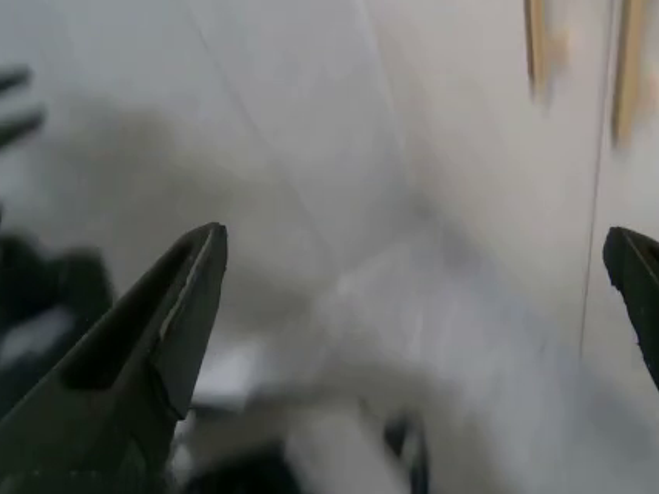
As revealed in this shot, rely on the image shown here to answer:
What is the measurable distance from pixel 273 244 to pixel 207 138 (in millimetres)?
237

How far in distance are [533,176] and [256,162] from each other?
422 millimetres

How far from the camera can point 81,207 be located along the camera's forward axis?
72.3 centimetres

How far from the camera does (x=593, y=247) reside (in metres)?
0.49

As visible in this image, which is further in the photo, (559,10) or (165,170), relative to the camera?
(165,170)

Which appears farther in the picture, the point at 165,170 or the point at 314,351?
the point at 314,351

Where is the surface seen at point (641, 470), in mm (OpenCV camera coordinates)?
(412, 296, 622)

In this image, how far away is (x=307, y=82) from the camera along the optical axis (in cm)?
71.8

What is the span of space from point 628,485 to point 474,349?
28.8 cm

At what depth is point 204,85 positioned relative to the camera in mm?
677

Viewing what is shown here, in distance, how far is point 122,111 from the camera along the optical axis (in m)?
0.67

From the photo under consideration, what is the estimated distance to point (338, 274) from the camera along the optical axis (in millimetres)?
1003

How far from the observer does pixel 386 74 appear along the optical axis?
735 mm

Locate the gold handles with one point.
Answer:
[630,53]

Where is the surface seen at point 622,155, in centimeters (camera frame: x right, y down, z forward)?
(22.2, -7.0, 36.2)

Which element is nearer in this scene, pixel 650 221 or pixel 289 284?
pixel 650 221

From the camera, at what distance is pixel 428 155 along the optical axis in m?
0.80

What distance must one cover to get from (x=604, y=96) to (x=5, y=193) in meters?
0.69
